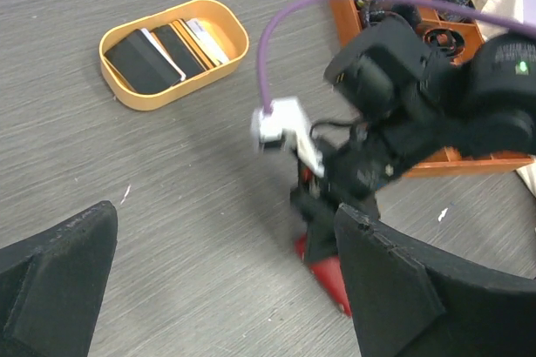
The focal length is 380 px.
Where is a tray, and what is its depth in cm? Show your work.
Pixel: (206, 10)
Opposite edges: (160, 12), (188, 93)
Size in the image = sqrt((188 - 160)**2 + (93 - 12)**2) = 86 px
Physical size ~ 11.3 cm
Depth = focal length * physical size / size in the image = 380 * 11.3 / 86 = 49.9 cm
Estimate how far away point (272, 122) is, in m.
0.336
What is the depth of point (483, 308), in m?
0.062
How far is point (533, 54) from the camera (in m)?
0.245
